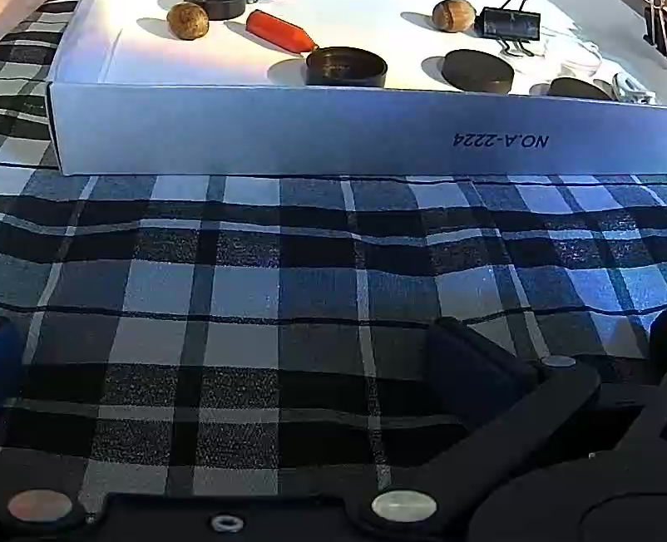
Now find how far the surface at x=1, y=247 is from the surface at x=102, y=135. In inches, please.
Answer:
approximately 2 in
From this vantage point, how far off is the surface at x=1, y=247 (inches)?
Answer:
approximately 7 in
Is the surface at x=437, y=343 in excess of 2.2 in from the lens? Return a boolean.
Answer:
true
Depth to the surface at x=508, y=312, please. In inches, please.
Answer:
approximately 7 in
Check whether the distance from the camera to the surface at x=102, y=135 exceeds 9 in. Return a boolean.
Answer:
false
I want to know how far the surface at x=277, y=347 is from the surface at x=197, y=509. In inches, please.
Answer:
approximately 4 in
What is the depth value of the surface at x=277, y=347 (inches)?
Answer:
approximately 6 in
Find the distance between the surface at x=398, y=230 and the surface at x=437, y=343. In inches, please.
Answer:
approximately 3 in
